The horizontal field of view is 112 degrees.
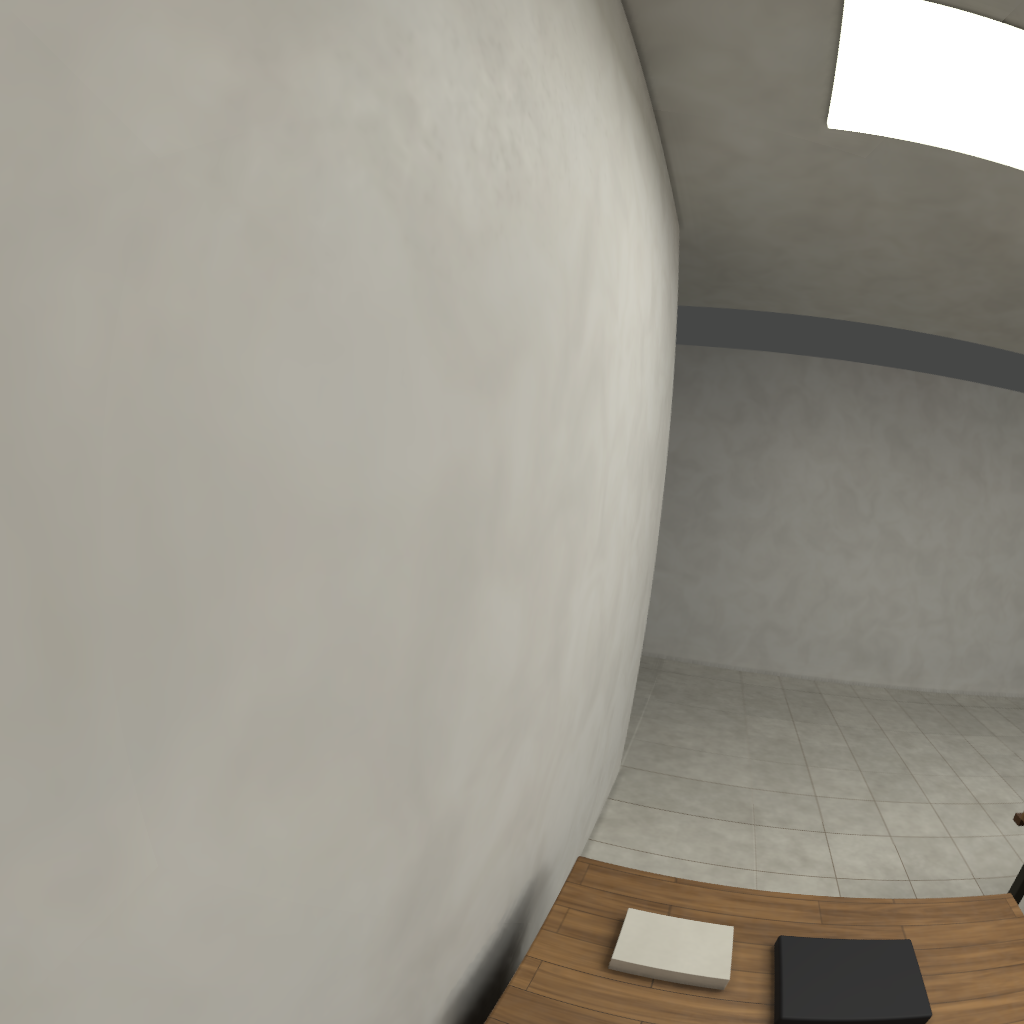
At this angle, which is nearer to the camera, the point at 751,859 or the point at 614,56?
the point at 614,56

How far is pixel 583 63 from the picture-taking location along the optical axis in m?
1.001

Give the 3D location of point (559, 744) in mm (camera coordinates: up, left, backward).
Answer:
(-711, -145, -1491)

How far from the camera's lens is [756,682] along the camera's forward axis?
5498 millimetres

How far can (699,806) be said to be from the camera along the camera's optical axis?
9.657 feet

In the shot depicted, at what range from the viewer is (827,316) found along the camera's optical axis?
4179 mm

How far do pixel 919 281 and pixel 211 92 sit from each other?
4.618 metres

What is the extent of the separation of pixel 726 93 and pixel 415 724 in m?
2.793

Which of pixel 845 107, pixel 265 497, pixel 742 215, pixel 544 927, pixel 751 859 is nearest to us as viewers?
pixel 265 497

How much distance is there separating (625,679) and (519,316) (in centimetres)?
239.2

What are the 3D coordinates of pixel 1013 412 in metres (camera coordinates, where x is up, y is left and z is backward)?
(1.284, -6.474, -4.463)

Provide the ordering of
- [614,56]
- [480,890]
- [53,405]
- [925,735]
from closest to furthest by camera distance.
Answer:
1. [53,405]
2. [480,890]
3. [614,56]
4. [925,735]

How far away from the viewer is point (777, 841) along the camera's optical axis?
8.121ft

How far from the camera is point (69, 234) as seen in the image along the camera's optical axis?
7.90 inches

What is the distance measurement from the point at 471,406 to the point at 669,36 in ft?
7.066

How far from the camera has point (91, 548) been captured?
10.05 inches

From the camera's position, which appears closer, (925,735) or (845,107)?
(845,107)

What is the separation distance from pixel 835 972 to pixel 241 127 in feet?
6.299

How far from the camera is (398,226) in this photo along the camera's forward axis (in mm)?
502

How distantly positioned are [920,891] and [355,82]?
377.8cm

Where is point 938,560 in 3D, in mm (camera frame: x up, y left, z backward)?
(-599, -5270, -4954)

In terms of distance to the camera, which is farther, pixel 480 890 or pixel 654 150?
pixel 654 150

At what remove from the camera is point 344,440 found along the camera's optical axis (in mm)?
484
